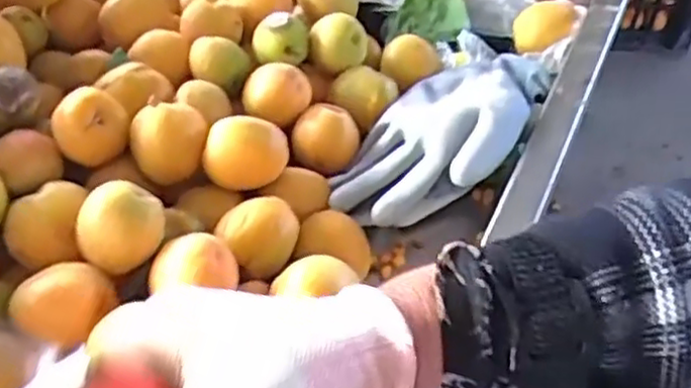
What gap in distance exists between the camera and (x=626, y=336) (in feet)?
0.958

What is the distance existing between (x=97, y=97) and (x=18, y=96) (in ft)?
0.184

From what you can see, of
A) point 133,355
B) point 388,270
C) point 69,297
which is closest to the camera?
point 133,355

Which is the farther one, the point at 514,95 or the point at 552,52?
the point at 552,52

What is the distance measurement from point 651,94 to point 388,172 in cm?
105.4

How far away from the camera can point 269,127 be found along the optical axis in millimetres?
466

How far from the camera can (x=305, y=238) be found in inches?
18.30

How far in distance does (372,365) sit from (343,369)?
12 millimetres

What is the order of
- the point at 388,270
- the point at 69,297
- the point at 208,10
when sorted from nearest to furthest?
1. the point at 69,297
2. the point at 388,270
3. the point at 208,10

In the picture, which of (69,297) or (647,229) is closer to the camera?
(647,229)

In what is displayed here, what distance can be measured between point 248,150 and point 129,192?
84mm

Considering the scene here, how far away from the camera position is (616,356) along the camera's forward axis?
29.3cm

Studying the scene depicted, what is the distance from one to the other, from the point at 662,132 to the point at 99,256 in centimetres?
129.1

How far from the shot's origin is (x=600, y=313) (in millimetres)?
287

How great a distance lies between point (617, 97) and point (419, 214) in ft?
3.200

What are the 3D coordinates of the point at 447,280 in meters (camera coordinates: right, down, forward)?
(0.041, 0.035, 0.289)

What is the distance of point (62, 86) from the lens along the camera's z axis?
20.87 inches

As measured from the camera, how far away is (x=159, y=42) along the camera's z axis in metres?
0.541

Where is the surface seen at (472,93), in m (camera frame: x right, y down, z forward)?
(0.092, -0.073, 0.519)

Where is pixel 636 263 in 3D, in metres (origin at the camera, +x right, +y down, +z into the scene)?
(0.122, 0.029, 0.298)

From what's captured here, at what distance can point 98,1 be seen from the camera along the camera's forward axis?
0.594m

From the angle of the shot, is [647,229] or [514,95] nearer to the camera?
[647,229]

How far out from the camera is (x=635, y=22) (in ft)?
4.399
